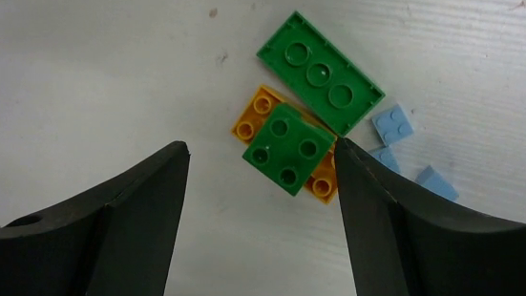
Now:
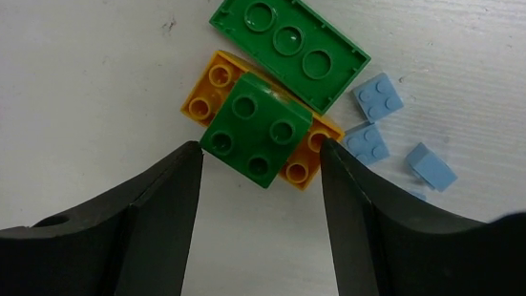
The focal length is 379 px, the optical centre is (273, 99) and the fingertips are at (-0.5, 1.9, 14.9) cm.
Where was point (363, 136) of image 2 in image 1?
[378, 156]
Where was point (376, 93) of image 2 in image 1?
[391, 120]
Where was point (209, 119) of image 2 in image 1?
[252, 139]
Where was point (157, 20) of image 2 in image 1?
[213, 53]
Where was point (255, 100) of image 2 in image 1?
[287, 122]
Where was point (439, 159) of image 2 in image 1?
[446, 181]
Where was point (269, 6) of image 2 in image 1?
[305, 45]
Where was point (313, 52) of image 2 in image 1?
[338, 86]
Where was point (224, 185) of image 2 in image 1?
[259, 195]
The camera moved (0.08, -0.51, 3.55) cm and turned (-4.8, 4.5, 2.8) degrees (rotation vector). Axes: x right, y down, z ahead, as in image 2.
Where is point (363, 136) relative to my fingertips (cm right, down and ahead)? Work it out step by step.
Match in image 1: (378, 156)
Lens distortion: small
With the camera's turn undone = (378, 156) rotated by (4.8, -4.5, -2.8) degrees = (348, 119)
Shift in y = 119 − 136 = -17 px
Pixels from centre = 119 − 99 = 20 px
Depth = (focal length × move down − pixels from centre × move ahead) / shift = (379 × (-0.51) − 20 × 3.55) / (-17) = (-193.29 − 71) / (-17) = -264.29 / (-17) = 15.5 cm
Right of the camera = (x − centre x) × depth / focal length = (363 − 273) × 15.5 / 379 = 3.7 cm
Down from the camera = (y − centre y) × depth / focal length = (136 − 99) × 15.5 / 379 = 1.5 cm
Offset = (right, down, depth) − fingertips = (3.7, 1.5, 15.5) − (-0.5, 1.9, 14.9) = (4.2, -0.4, 0.6) cm
Between the fingers? maybe
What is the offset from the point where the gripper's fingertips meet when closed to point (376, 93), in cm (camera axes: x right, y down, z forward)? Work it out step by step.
Match in image 1: (391, 120)
Lens distortion: small
With the camera's turn undone = (391, 120) rotated by (4.8, -4.5, -2.8) degrees = (359, 83)
Shift in x = 359 − 376 = -17 px
Pixels from centre = 359 − 273 = 86 px
Depth = (focal length × move right − pixels from centre × move ahead) / shift = (379 × 0.08 − 86 × 3.55) / (-17) = (30.32 − 305.3) / (-17) = -274.98 / (-17) = 16.2 cm
Right of the camera = (x − centre x) × depth / focal length = (376 − 273) × 16.2 / 379 = 4.4 cm
Down from the camera = (y − centre y) × depth / focal length = (93 − 99) × 16.2 / 379 = -0.3 cm
Offset = (right, down, depth) − fingertips = (4.4, -0.3, 16.2) − (-0.5, 1.9, 14.9) = (4.9, -2.2, 1.3) cm
Between the fingers? no
